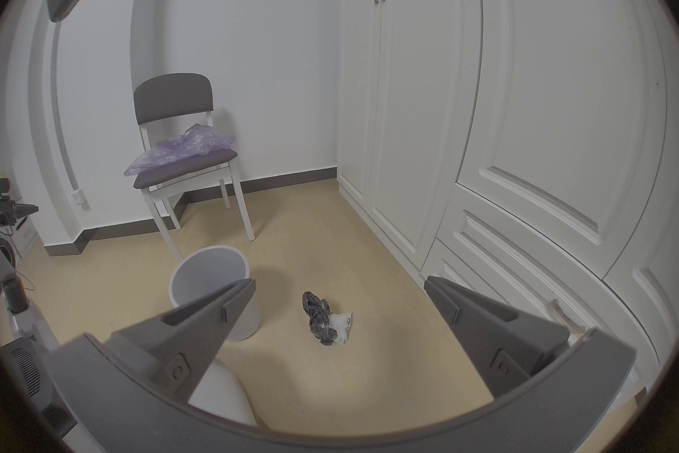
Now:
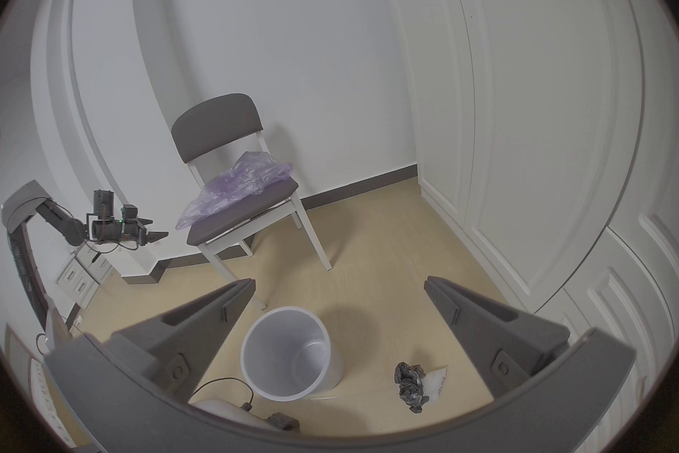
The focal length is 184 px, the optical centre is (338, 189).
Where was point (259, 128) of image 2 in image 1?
[210, 109]
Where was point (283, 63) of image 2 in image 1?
[243, 59]
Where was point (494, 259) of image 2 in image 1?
[388, 230]
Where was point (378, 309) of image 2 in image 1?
[293, 269]
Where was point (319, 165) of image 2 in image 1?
[254, 153]
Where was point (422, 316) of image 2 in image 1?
[330, 275]
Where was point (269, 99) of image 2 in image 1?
[223, 87]
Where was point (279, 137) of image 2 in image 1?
[224, 122]
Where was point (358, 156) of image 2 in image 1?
[290, 152]
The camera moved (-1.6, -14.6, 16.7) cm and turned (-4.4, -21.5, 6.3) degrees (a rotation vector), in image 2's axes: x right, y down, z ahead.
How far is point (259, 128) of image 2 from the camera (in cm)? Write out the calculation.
Match in image 1: (210, 109)
Lens distortion: too large to triangulate
Depth by eye ~ 76.7 cm
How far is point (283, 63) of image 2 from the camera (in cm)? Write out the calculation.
Match in image 1: (243, 59)
Lens distortion: too large to triangulate
Depth by eye ~ 78.6 cm
